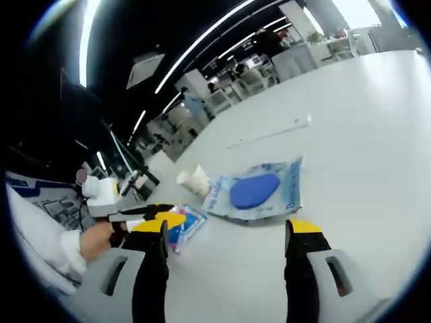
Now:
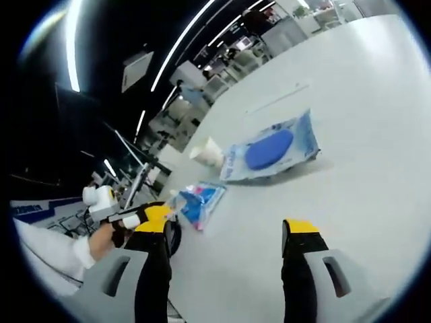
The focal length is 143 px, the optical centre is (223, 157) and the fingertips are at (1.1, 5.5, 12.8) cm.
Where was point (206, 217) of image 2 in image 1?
[184, 242]
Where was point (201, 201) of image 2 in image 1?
[180, 226]
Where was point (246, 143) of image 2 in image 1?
[234, 177]
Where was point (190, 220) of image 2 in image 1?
[169, 240]
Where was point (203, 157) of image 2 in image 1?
[189, 185]
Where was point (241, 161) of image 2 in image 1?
[225, 195]
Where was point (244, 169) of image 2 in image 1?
[227, 205]
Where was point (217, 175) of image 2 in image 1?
[201, 202]
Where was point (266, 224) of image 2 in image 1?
[244, 260]
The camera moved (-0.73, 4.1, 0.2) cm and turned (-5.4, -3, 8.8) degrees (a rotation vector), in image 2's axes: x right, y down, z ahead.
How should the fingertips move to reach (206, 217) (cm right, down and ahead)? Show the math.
Match in image 1: (184, 242)
Lens distortion: too large to triangulate
Estimated depth ≈ 27.1 cm
Right of the camera ≈ -3.4 cm
Down from the camera ≈ 12.2 cm
From the fingertips = (right, down, depth) − fingertips = (-3.4, 12.2, 27.1) − (1.1, 5.5, 12.8) = (-4.5, 6.7, 14.3) cm
Between the fingers? no
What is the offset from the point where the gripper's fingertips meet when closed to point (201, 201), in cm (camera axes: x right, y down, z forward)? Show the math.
Match in image 1: (180, 226)
Lens distortion: too large to triangulate
Estimated depth ≈ 29.5 cm
Right of the camera ≈ -4.8 cm
Down from the camera ≈ 9.4 cm
From the fingertips = (right, down, depth) − fingertips = (-4.8, 9.4, 29.5) − (1.1, 5.5, 12.8) = (-5.9, 3.9, 16.7) cm
Between the fingers? no
